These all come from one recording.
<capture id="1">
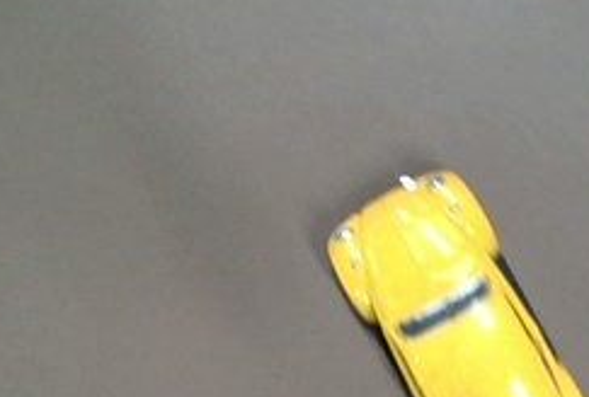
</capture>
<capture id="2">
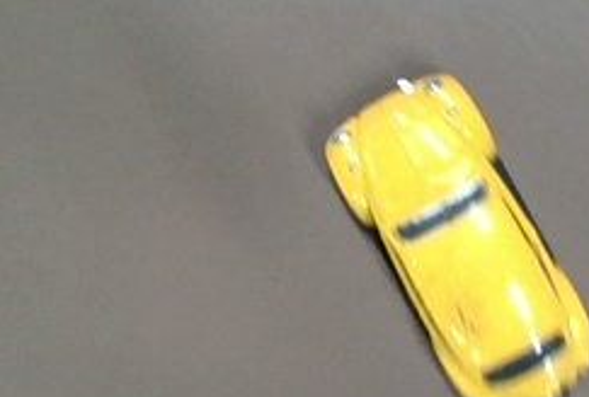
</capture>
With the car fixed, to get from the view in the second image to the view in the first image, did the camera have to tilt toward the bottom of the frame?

No.

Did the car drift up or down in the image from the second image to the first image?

Down.

